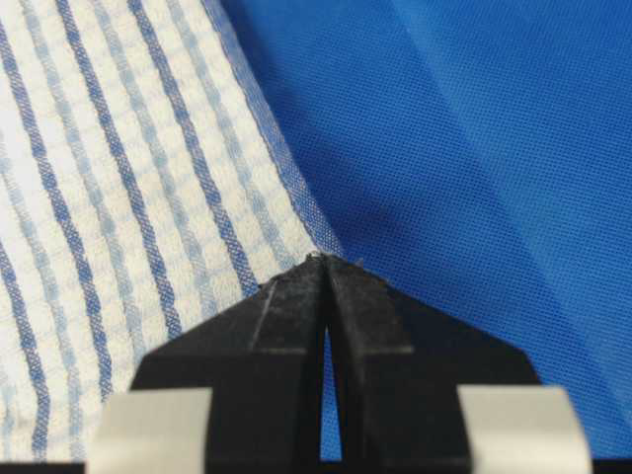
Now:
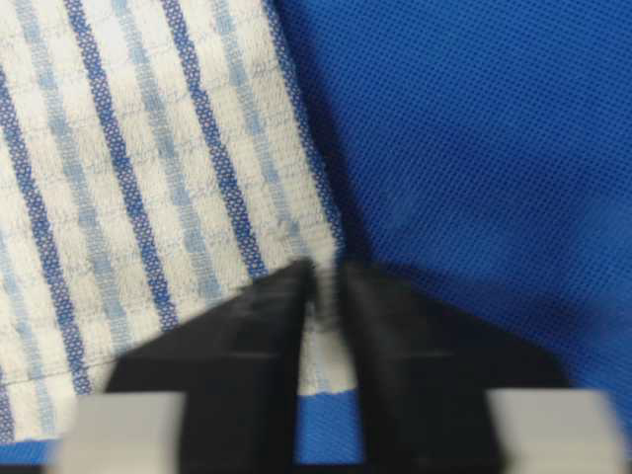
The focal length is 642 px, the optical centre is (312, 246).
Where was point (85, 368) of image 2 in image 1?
out of view
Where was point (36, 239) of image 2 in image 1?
out of view
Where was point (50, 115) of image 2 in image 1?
out of view
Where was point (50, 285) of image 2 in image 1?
out of view
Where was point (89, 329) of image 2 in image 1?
out of view
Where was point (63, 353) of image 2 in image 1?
out of view
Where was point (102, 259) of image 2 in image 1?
out of view
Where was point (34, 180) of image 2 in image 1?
out of view
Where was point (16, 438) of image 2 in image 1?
out of view
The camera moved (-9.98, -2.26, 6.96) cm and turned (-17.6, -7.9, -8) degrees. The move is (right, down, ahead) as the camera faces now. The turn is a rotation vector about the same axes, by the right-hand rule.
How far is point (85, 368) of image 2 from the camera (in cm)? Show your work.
Match in image 1: out of view, so can't triangulate
Estimated depth ≈ 17.8 cm
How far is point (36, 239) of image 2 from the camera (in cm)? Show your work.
Match in image 1: out of view, so can't triangulate
Estimated depth ≈ 17.7 cm
